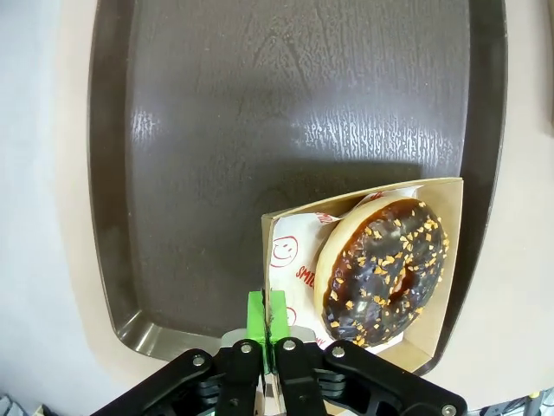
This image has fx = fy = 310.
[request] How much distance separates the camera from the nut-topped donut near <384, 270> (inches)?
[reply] 6.0 inches.
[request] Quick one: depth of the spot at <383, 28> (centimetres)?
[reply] Roughly 17.6 centimetres.
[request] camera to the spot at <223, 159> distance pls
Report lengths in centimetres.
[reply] Close to 21.2 centimetres.
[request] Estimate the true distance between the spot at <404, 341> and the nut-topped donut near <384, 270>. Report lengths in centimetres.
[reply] Around 9.9 centimetres, point to point.
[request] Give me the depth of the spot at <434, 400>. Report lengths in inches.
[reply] The spot at <434, 400> sits about 2.7 inches away.
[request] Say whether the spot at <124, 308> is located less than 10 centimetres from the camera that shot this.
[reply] No.
